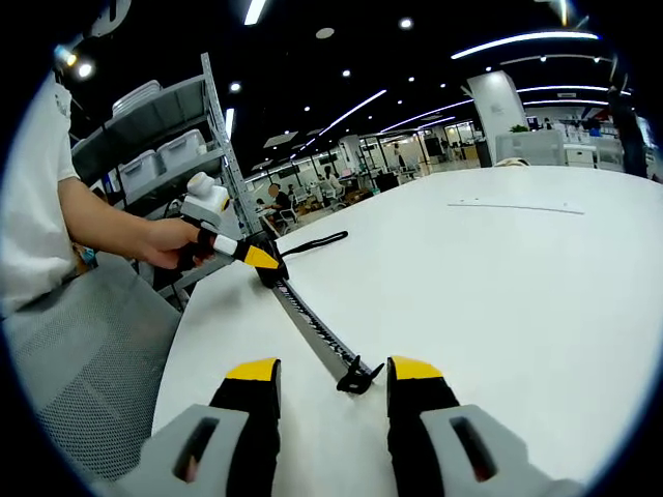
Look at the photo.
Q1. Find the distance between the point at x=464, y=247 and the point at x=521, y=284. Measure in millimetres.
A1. roughly 104 mm

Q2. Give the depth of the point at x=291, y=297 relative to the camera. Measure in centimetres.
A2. roughly 26.8 cm

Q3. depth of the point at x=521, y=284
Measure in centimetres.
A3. roughly 13.9 cm

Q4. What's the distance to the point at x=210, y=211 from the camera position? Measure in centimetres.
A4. roughly 29.3 cm

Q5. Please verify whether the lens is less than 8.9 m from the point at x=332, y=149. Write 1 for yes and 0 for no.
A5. 1

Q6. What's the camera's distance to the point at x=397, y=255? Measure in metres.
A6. roughly 0.289 m

